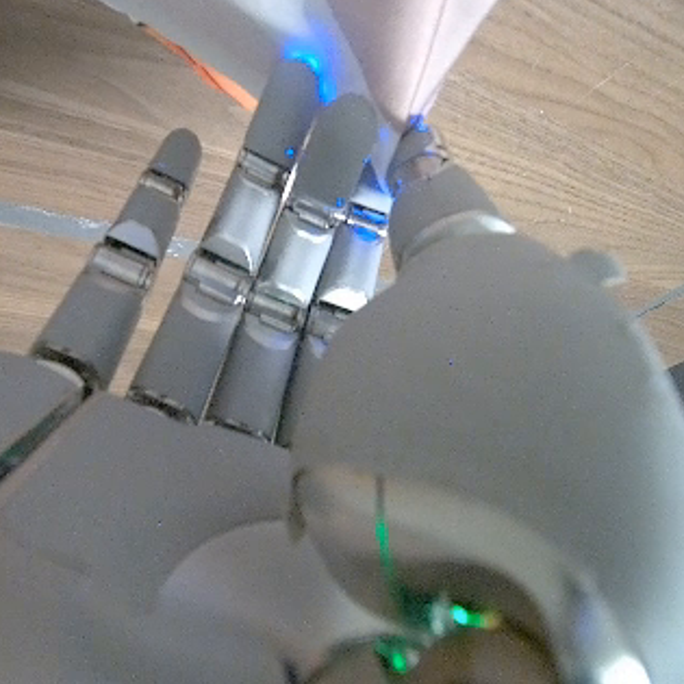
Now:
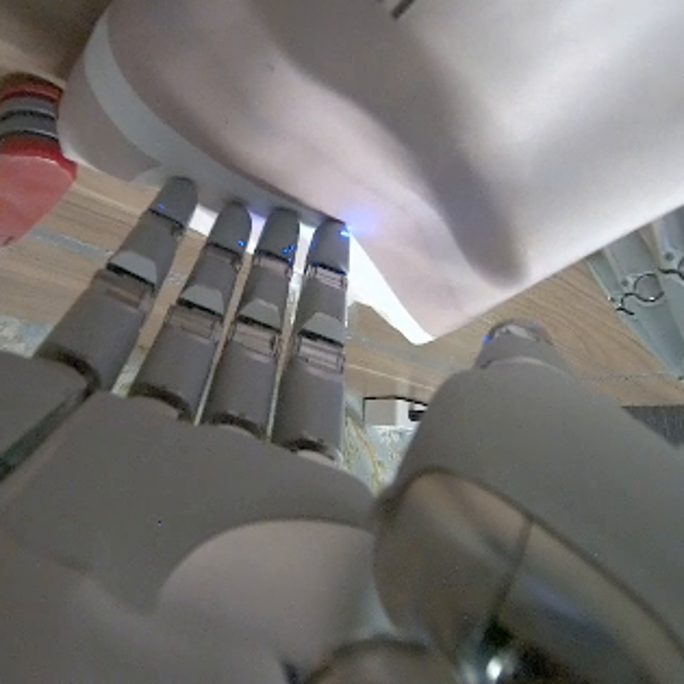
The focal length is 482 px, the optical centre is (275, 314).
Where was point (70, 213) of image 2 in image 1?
[13, 149]
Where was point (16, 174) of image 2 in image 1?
out of view
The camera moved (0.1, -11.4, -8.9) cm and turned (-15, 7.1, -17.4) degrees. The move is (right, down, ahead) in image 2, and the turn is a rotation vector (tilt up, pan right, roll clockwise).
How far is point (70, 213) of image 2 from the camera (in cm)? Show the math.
Match in image 1: (13, 149)
Lens distortion: small, but non-square pixels can throw off triangulation
Estimated depth: about 27.6 cm
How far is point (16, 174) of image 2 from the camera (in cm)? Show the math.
Match in image 1: out of view, so can't triangulate
Estimated depth: about 17.9 cm
